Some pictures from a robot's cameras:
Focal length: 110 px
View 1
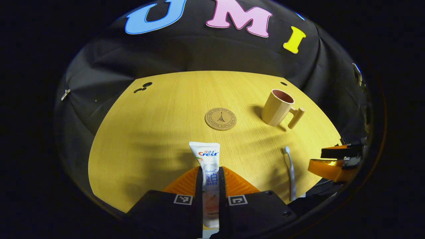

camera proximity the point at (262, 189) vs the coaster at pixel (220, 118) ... The point at (262, 189).
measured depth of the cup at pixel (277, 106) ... 24.9 centimeters.
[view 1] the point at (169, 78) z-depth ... 48.5 centimeters.
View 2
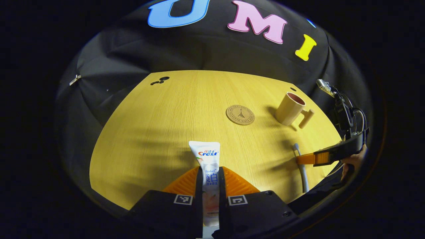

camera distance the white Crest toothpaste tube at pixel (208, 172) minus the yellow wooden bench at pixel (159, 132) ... -12.6 centimeters.
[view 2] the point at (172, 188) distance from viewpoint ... 7.9 centimeters.
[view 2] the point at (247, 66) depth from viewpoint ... 55.6 centimeters.
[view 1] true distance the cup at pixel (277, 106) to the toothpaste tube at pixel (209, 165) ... 24.8 centimeters.
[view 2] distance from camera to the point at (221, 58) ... 50.9 centimeters.
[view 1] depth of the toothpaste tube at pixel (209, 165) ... 12.3 centimeters.
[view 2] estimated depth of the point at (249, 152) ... 23.2 centimeters.
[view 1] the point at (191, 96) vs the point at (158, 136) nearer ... The point at (158, 136).
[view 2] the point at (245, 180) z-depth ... 9.6 centimeters.
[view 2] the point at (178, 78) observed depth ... 47.8 centimeters.
